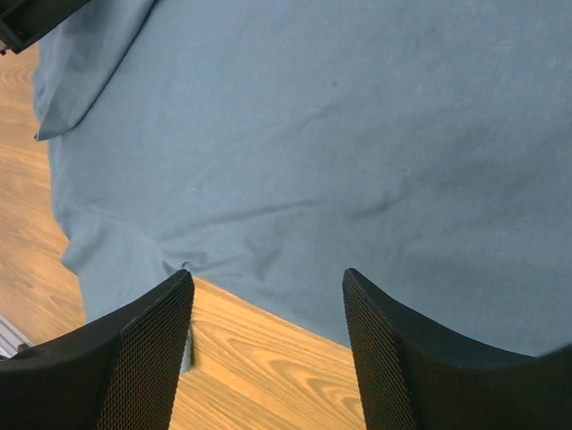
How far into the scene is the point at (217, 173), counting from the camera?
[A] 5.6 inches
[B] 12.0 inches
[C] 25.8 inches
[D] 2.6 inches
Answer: B
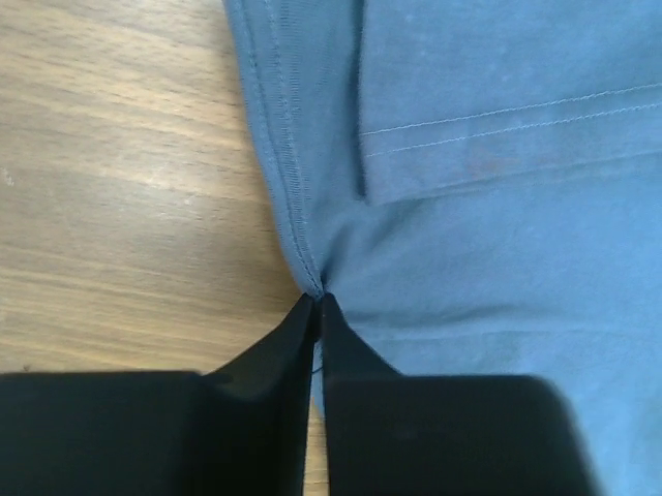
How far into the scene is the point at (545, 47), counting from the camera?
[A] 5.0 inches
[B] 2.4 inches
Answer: A
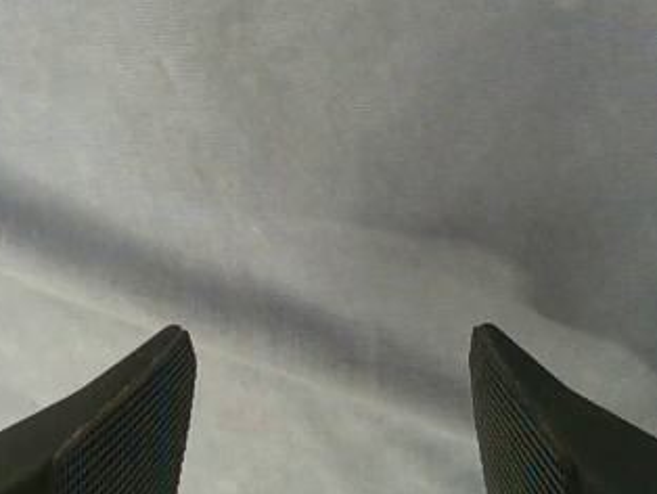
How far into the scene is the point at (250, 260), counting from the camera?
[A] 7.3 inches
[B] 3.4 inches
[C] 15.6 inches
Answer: A
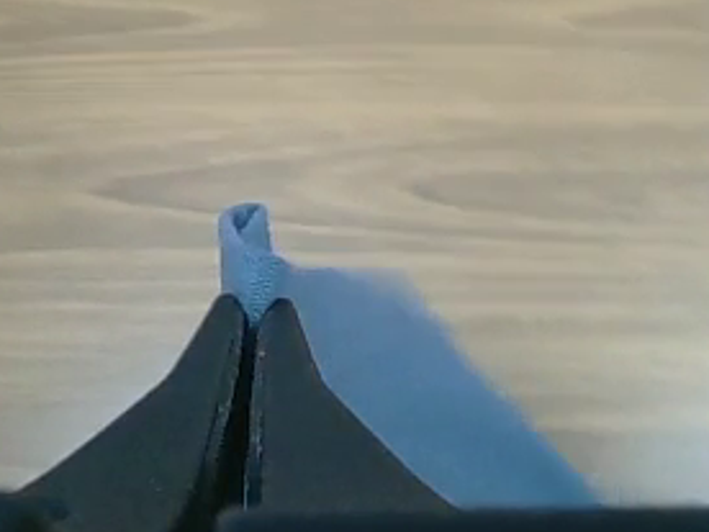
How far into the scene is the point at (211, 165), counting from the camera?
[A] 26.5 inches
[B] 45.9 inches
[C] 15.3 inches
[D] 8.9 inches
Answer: C
